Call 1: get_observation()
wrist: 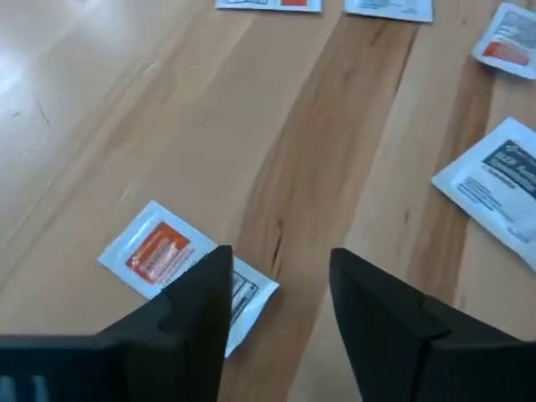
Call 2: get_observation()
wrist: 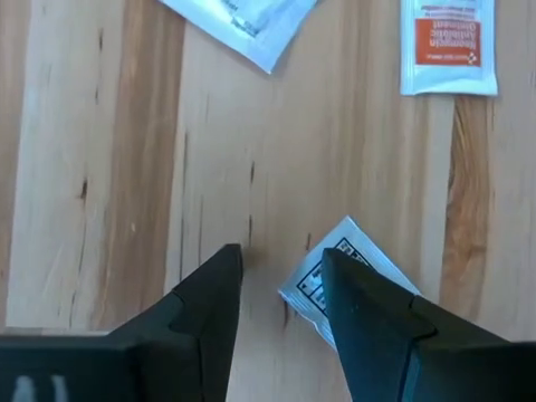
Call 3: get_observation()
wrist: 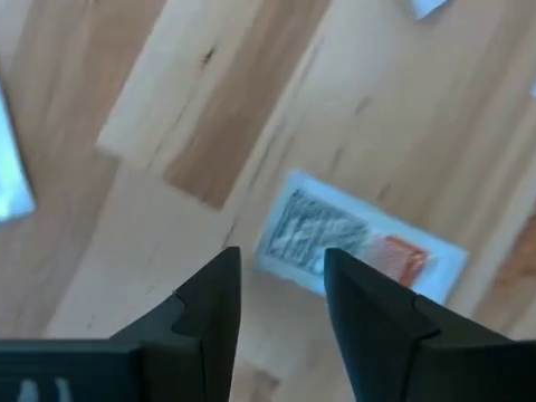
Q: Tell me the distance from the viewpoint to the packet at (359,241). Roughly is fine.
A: Roughly 12 cm
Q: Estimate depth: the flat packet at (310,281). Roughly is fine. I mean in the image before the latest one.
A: Roughly 12 cm
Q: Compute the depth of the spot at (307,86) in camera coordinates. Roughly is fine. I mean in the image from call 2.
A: Roughly 12 cm
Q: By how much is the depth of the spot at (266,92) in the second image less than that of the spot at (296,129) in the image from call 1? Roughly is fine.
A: 6 cm
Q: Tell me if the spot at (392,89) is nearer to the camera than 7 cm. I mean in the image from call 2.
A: No
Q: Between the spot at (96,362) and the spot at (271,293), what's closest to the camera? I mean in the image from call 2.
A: The spot at (96,362)
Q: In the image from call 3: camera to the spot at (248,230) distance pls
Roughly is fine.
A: Roughly 12 cm
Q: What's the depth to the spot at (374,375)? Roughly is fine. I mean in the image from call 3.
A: Roughly 7 cm
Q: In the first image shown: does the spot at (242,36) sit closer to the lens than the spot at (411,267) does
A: No
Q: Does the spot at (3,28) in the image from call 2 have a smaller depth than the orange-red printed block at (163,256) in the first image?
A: Yes
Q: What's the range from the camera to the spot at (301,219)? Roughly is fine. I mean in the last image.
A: Roughly 12 cm
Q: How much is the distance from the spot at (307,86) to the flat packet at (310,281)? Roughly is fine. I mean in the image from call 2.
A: Roughly 6 cm
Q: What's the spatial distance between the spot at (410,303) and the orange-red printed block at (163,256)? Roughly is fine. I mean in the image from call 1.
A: Roughly 10 cm
